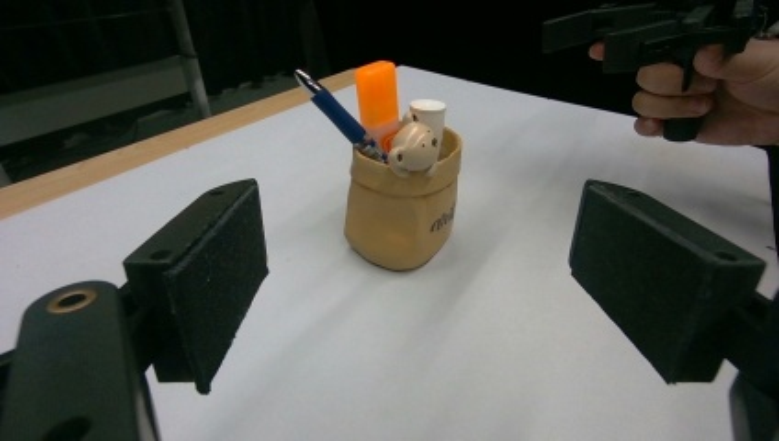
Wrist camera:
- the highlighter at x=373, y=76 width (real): 0.025 meters.
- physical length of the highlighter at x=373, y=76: 0.051 meters.
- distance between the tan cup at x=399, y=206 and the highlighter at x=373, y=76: 0.080 meters.
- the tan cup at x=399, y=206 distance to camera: 0.248 meters.
